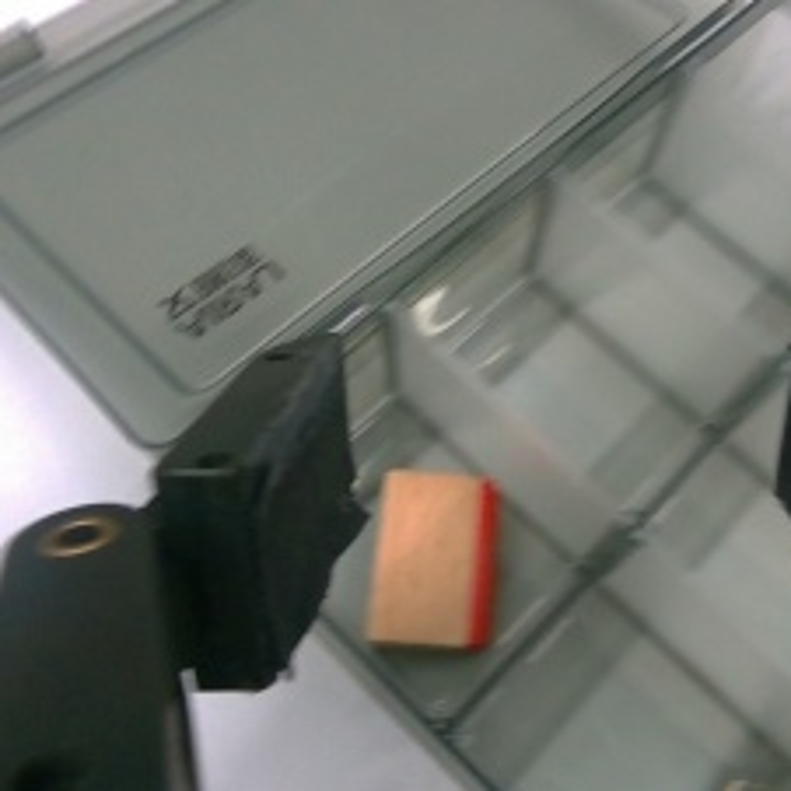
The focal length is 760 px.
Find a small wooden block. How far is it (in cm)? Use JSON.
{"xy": [439, 509], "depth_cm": 15.7}
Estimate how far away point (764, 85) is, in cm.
21.7
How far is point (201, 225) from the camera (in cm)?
18.8
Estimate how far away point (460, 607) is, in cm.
14.9
